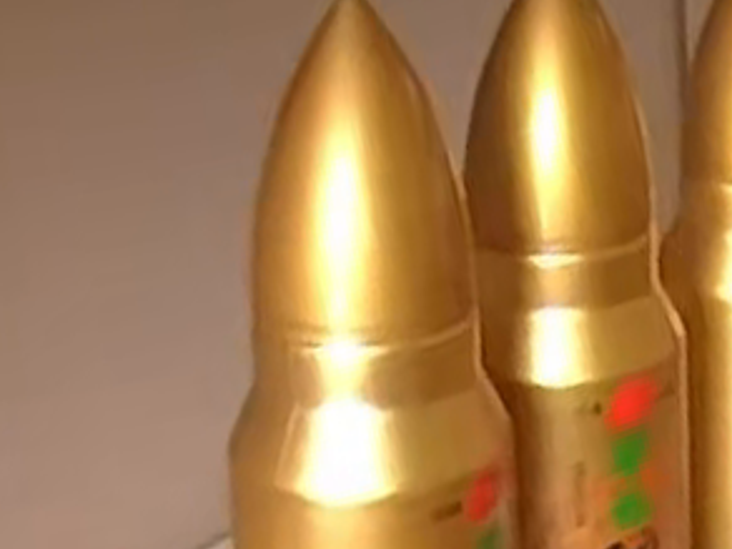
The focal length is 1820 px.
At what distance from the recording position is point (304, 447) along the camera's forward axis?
44.6 centimetres

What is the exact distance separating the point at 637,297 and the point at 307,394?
0.114 metres

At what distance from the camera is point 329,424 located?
442mm

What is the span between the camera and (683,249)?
22.07 inches

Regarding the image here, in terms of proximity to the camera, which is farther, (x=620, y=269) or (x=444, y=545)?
(x=620, y=269)

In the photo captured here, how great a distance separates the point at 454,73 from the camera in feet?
4.014

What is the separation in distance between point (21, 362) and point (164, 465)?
0.143 m

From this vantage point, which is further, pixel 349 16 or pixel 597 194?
pixel 597 194

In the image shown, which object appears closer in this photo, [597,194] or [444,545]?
[444,545]

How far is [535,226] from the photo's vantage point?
1.771 feet

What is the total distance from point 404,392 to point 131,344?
23.94 inches

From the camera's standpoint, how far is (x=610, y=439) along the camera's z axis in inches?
20.07

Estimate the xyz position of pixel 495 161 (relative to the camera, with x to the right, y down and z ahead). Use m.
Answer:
(0.037, -0.033, 0.526)

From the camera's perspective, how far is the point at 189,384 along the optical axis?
1085mm

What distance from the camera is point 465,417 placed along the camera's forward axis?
453 mm

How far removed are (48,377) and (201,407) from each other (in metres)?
0.119

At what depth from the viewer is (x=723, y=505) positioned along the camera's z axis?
577 millimetres

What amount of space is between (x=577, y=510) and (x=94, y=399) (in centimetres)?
56.1

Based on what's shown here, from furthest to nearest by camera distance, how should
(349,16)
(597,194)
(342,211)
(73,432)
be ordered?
(73,432) > (597,194) > (342,211) > (349,16)

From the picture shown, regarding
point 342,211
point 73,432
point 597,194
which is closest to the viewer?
point 342,211

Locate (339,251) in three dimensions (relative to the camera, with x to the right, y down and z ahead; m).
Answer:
(-0.007, -0.006, 0.494)

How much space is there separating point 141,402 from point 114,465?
0.139ft

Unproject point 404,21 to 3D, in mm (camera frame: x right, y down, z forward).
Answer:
(24, -159, 1144)
